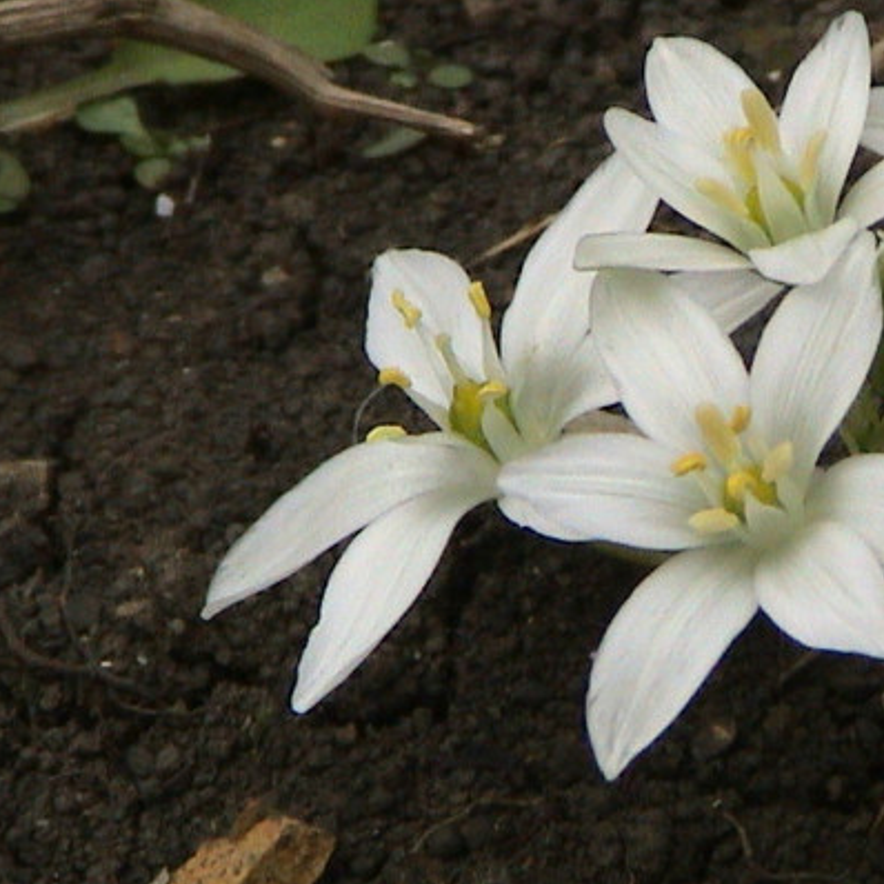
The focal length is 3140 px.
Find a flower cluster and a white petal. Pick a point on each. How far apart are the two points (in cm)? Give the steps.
Flower cluster: pixel (818, 345), depth ≈ 17.6 cm
White petal: pixel (343, 507), depth ≈ 18.1 cm
Difference in the image plane ≈ 2.9 cm
Depth difference = 18.1 − 17.6 = 0.5 cm
Straight-line distance = √(difference in the image plane² + depth difference²) = √(2.9² + 0.5²) = 2.9 cm
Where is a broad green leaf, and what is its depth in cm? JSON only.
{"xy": [263, 1], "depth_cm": 25.1}
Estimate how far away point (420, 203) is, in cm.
24.5
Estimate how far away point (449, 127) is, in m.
0.244
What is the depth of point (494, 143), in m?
0.247
